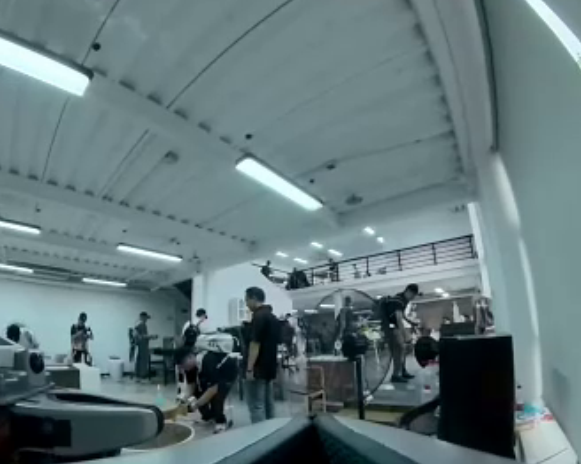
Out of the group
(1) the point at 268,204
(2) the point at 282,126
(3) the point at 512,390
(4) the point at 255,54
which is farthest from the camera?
(1) the point at 268,204

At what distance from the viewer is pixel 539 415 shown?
1089mm

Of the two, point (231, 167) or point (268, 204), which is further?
point (268, 204)

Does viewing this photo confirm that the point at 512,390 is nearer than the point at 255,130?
Yes

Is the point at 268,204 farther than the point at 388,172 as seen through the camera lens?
Yes

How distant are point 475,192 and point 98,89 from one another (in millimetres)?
3803

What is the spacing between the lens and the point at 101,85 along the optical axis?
5.457 feet

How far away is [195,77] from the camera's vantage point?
182.6 centimetres

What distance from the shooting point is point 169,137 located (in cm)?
216.9

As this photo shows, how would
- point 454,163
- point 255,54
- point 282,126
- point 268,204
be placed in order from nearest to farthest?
point 255,54, point 282,126, point 454,163, point 268,204

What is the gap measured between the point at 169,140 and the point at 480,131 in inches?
105.66

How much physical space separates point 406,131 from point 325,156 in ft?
2.729

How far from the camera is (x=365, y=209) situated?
146.64 inches

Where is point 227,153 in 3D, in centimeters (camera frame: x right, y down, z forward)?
(-59.3, -75.2, 254.0)

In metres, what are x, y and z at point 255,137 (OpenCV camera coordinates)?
(-0.319, -0.874, 2.466)

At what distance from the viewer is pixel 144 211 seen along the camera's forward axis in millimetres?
3610

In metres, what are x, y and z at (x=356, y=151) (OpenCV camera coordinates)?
(0.656, -0.828, 2.664)

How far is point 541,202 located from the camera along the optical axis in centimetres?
109.8

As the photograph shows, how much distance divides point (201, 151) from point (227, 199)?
115.8cm

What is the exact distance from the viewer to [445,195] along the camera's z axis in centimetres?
307.6

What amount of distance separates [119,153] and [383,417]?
3944 millimetres

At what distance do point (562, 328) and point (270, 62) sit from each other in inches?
92.82

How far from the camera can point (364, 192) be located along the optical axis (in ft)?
11.174
